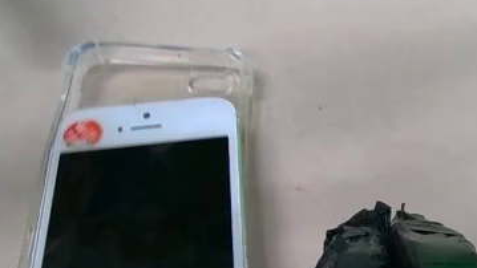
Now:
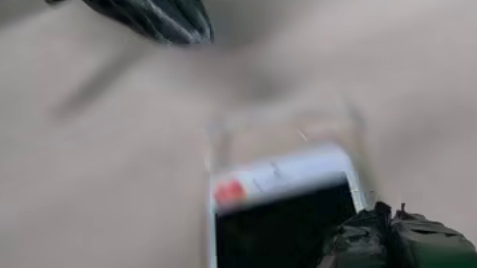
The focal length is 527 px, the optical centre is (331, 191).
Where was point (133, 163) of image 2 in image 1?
out of view
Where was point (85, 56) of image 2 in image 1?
out of view
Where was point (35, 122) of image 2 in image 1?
out of view
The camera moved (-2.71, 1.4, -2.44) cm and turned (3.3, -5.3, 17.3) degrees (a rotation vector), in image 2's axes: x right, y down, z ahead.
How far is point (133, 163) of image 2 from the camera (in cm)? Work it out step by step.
Match in image 1: out of view, so can't triangulate
Depth by eye: about 21.3 cm
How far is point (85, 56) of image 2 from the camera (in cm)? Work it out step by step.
Match in image 1: out of view, so can't triangulate
Depth by eye: about 24.8 cm
